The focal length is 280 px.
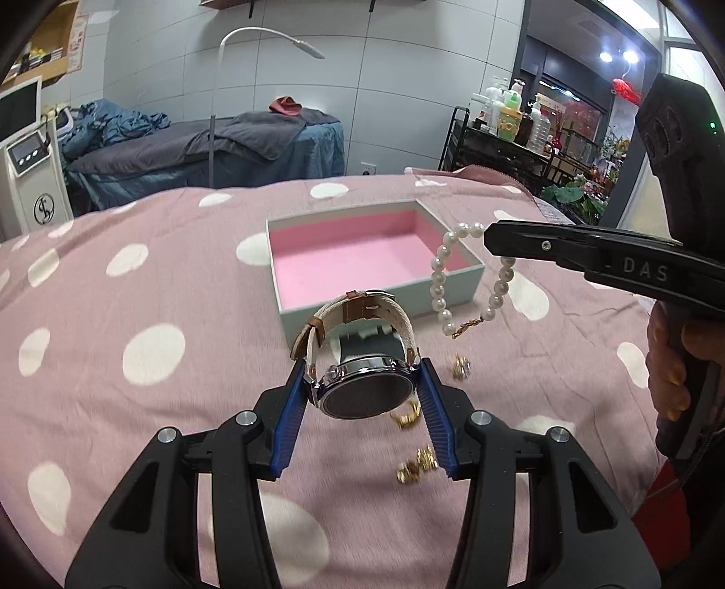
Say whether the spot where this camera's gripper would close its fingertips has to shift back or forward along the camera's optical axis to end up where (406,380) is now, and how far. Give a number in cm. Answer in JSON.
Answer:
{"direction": "back", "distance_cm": 2.4}

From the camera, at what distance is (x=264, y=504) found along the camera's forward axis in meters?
0.124

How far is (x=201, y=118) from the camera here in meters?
1.294

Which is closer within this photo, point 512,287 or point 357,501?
point 357,501

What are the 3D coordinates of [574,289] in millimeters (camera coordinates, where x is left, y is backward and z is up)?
(-303, -313, 5)

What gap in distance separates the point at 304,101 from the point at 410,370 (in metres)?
1.550

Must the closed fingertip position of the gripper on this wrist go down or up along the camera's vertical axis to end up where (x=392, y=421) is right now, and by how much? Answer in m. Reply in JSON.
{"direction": "down", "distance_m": 0.061}

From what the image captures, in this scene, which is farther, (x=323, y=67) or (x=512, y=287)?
(x=323, y=67)

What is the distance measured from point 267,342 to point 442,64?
1.431 meters

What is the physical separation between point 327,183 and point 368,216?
0.198 metres

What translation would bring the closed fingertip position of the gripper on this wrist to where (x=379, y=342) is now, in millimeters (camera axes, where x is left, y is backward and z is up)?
(-16, -117, -10)

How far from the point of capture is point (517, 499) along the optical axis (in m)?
0.131

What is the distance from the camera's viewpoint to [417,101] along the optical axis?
3.672ft

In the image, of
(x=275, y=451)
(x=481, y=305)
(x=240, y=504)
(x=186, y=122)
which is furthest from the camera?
(x=186, y=122)

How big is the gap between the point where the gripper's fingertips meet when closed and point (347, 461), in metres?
0.086

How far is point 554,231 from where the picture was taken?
4.39 inches

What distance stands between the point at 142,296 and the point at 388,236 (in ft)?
1.048

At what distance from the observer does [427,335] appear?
0.835ft

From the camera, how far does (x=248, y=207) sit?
401mm

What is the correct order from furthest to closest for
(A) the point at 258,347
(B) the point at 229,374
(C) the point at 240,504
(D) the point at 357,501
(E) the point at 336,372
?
(A) the point at 258,347
(B) the point at 229,374
(D) the point at 357,501
(E) the point at 336,372
(C) the point at 240,504

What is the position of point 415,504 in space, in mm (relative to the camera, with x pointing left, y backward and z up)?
(-35, -140, -137)

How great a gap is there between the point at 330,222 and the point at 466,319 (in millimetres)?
195

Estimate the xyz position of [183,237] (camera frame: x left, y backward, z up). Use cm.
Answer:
(25.1, -32.9, 7.8)

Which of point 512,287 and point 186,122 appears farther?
point 186,122

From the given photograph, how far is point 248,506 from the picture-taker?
0.043 meters

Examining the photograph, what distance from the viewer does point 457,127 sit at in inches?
35.81

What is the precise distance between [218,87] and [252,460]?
188.2cm
